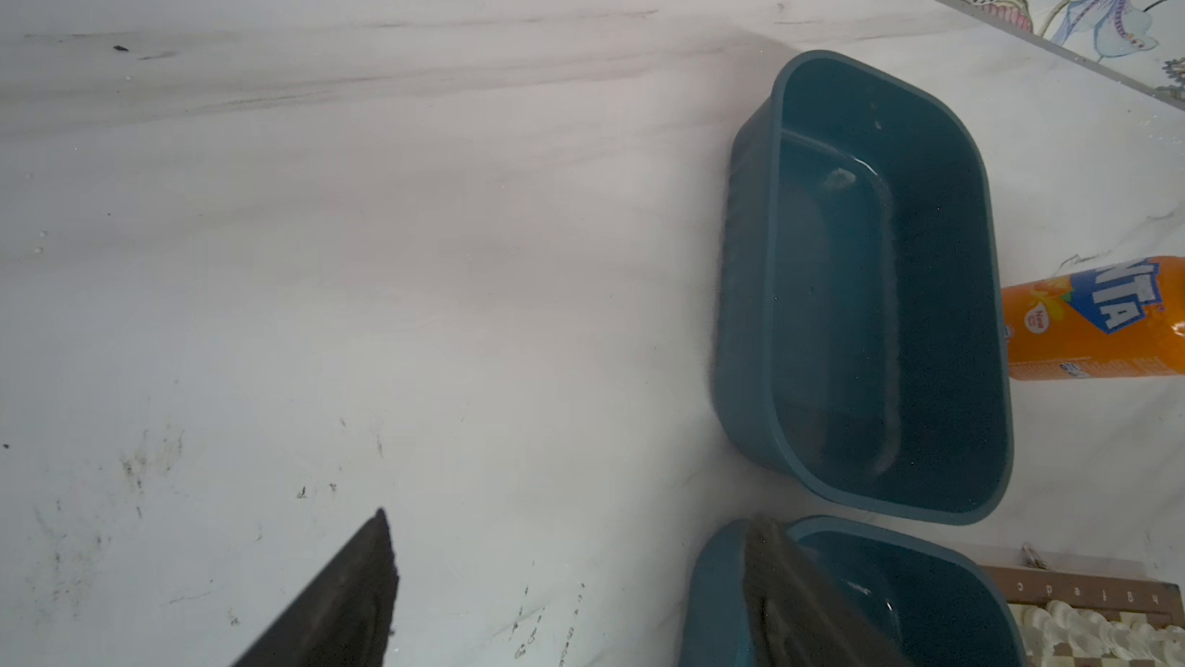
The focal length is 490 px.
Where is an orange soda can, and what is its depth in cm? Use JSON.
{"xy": [1065, 338], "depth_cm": 31.5}
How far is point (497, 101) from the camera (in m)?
0.30
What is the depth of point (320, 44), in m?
0.28
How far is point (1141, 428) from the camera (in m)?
0.40
